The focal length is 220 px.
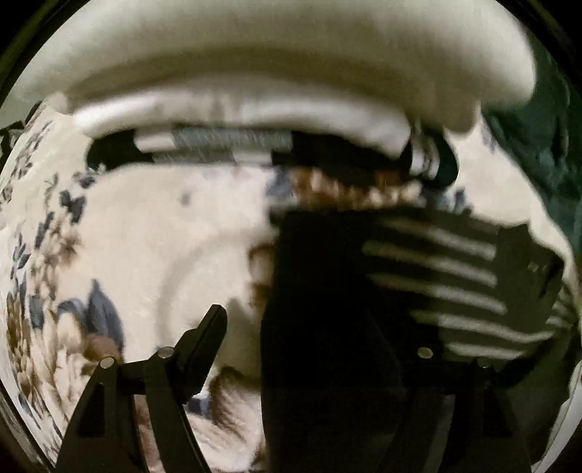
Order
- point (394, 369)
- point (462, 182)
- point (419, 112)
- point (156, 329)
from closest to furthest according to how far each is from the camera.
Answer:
point (394, 369) → point (419, 112) → point (156, 329) → point (462, 182)

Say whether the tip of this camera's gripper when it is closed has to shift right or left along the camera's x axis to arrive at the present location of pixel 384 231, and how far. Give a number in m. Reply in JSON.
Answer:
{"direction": "right", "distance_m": 0.062}

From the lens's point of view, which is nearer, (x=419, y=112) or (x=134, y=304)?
(x=419, y=112)

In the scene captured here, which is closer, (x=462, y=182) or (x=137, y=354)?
(x=137, y=354)

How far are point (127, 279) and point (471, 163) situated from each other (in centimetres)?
34.1

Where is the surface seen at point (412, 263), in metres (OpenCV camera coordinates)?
(0.082, 0.010, 0.137)

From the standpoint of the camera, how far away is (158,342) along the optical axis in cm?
12.2

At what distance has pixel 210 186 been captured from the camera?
154 millimetres

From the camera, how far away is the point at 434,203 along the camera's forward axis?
0.157 meters

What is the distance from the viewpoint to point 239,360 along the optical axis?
122mm

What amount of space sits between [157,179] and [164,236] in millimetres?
52

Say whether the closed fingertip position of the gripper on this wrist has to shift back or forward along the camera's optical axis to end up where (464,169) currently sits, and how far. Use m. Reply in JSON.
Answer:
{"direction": "forward", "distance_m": 0.040}

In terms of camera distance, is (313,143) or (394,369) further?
(313,143)

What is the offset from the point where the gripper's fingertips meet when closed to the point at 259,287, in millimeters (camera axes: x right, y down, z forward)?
(-21, -11, 4)

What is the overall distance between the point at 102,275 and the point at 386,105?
23.6cm

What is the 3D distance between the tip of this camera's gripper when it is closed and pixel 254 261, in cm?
3.7

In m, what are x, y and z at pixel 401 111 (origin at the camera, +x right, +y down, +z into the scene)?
(0.067, -0.084, 0.107)

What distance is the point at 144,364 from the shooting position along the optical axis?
0.205 feet

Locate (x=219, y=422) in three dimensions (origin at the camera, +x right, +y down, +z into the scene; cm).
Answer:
(-4.6, 11.0, 10.4)

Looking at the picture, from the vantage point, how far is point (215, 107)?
0.102 m

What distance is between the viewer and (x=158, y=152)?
13.5cm

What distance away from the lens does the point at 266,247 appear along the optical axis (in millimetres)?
144

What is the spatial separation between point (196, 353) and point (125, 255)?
0.378 ft

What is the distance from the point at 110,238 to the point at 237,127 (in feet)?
0.437

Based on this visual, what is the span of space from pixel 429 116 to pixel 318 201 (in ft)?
0.323

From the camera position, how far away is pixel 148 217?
145mm

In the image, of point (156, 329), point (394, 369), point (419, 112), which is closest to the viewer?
point (394, 369)
